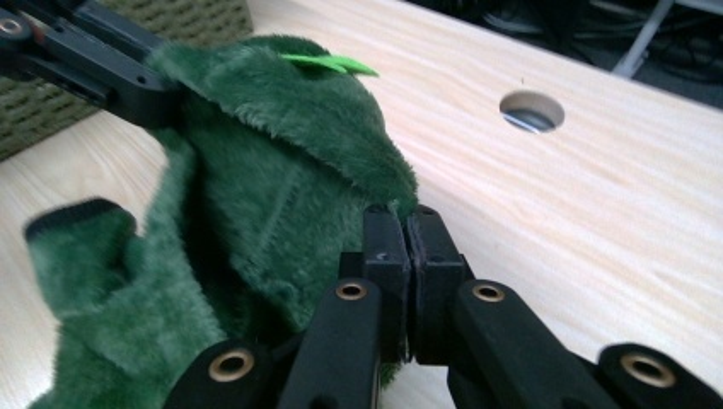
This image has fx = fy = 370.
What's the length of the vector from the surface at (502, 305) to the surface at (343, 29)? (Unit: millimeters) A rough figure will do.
Best guess: 377 mm.
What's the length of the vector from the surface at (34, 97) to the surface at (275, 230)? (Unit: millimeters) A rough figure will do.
Best guess: 289 mm.
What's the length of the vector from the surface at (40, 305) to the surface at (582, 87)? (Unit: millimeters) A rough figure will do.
Best guess: 419 mm.
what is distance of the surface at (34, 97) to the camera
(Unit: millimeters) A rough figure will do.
It's roughly 282 mm from the lens.
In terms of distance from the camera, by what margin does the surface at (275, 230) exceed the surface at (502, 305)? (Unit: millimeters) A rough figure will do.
Close to 56 mm.
